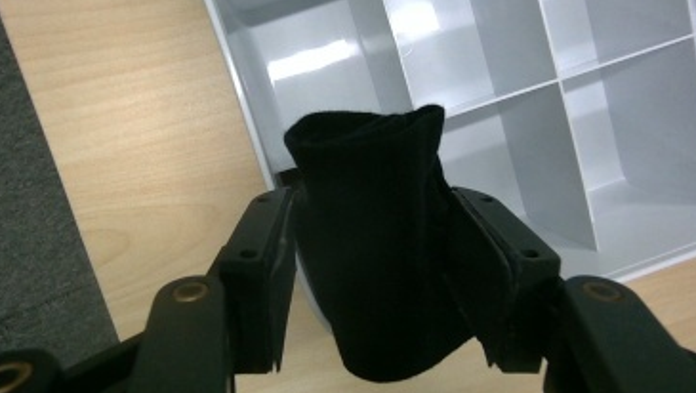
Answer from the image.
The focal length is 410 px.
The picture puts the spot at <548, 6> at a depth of 0.221 m.
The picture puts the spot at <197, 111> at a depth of 0.204 m.
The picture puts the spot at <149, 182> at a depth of 0.205 m.
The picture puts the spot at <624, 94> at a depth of 0.218 m.
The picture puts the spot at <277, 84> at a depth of 0.206 m.
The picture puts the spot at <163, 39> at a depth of 0.197 m.
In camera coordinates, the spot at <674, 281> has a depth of 0.260 m.
